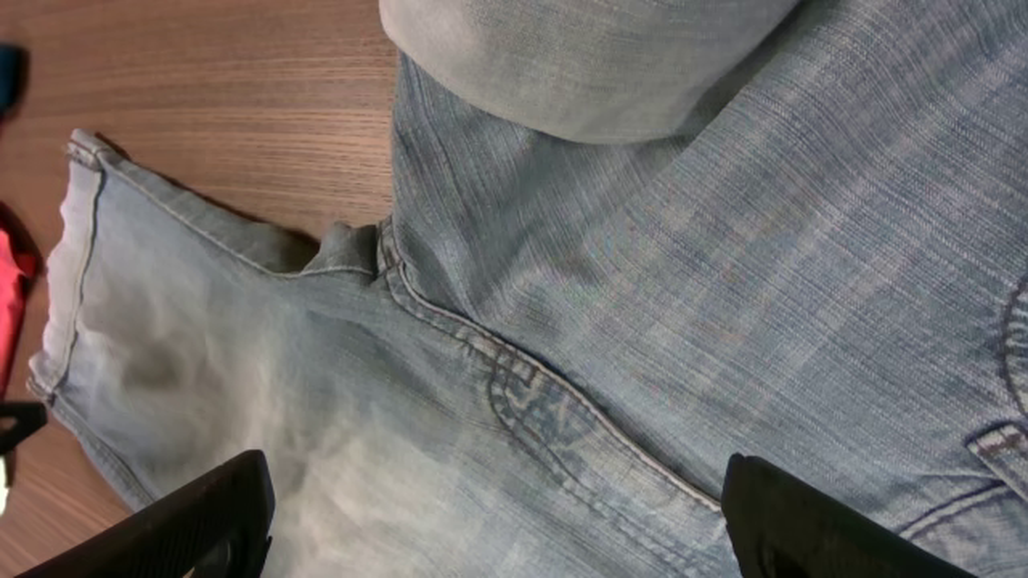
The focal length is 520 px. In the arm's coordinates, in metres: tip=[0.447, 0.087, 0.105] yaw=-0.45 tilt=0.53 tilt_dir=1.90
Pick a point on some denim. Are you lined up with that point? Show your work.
Denim: at (630, 310)
Going straight down, the gripper lands at: (624, 363)
Error right in the image ≈ 0.003 m
Error up in the image ≈ 0.020 m
Image right, in the arm's axes = (cos(yaw), sin(yaw)) = (cos(-0.45), sin(-0.45)) = (0.900, -0.435)
Image up, in the arm's axes = (-sin(yaw), cos(yaw)) = (0.435, 0.900)
Move = error right · image right + error up · image up = 0.003 · (0.900, -0.435) + 0.020 · (0.435, 0.900) = (0.011, 0.017) m
Goal = tip + move = (0.447, 0.087) + (0.011, 0.017) = (0.458, 0.104) m
Length of the move = √(0.011² + 0.017²) = 0.02025 m
Lined up (within 0.02 m)? 0.02025 ≥ 0.02, so no
